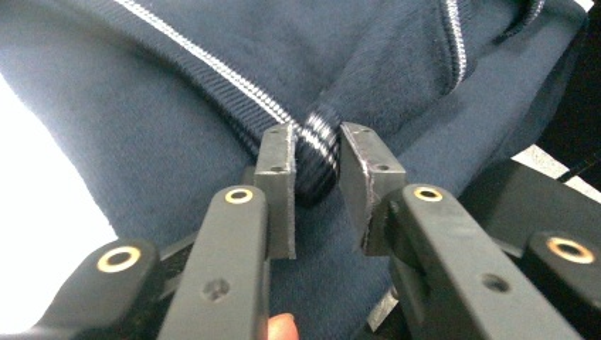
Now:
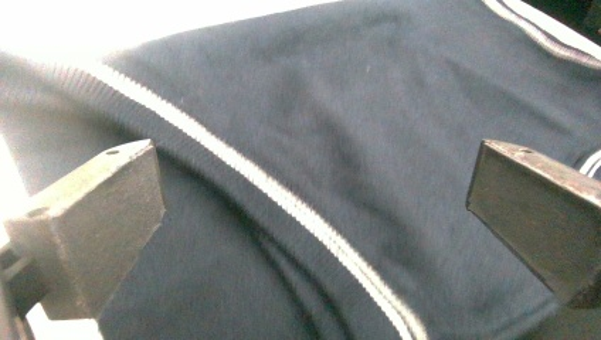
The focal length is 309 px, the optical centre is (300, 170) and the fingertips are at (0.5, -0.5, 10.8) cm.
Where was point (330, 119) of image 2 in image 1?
[298, 32]
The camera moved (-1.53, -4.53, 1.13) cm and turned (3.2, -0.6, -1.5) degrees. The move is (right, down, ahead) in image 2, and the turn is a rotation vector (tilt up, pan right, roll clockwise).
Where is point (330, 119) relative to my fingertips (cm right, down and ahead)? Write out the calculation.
Same point in image 1: (298, 32)
Lens distortion: small
Without the rotation = (298, 32) rotated by (-3.2, 0.6, 1.5) degrees = (305, 52)
Disparity in y = 52 - 119 = -67 px
Pixels from centre = 52 - 170 = -118 px
Depth = (focal length * move down - pixels from centre * move ahead) / disparity = (309 * (-4.53) - (-118) * 1.13) / (-67) = (-1399.77 - (-133.34)) / (-67) = -1266.43 / (-67) = 18.9 cm
Right of the camera = (x - centre x) * depth / focal length = (330 - 300) * 18.9 / 309 = 1.8 cm
Down from the camera = (y - centre y) * depth / focal length = (119 - 170) * 18.9 / 309 = -3.1 cm
From the fingertips = (right, down, depth) - fingertips = (1.8, -3.1, 18.9) - (0.5, -0.5, 10.8) = (1.3, -2.6, 8.1) cm
Between the fingers? no
